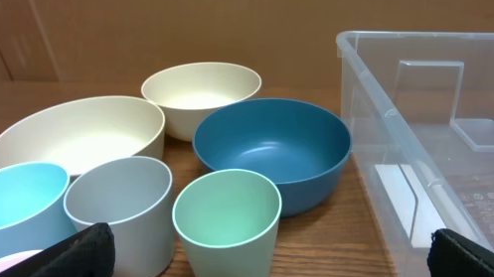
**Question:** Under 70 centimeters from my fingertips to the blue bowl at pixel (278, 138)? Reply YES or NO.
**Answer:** YES.

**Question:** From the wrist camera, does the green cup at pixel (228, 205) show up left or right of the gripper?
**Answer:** Left.

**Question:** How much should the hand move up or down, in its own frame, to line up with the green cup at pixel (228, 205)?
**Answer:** 10.8 centimeters down.

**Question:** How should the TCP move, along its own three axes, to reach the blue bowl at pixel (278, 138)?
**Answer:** 0.4 centimeters right, 13.2 centimeters down and 31.0 centimeters forward.

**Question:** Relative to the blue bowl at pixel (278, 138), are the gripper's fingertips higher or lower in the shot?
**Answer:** Lower.

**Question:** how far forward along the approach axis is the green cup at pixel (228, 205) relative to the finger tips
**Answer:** 14.6 centimeters.

